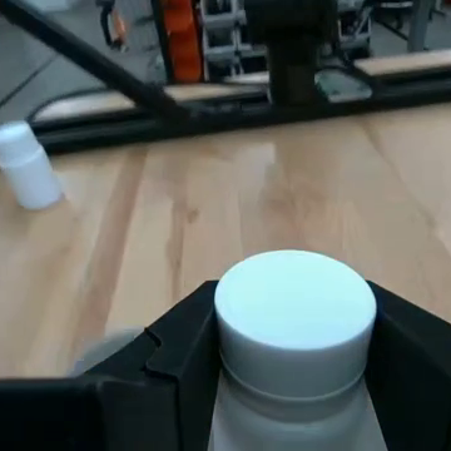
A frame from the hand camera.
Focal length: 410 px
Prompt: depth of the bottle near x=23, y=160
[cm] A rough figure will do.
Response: That's 35 cm.

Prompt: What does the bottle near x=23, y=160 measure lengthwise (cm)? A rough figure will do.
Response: I'd guess 8 cm.

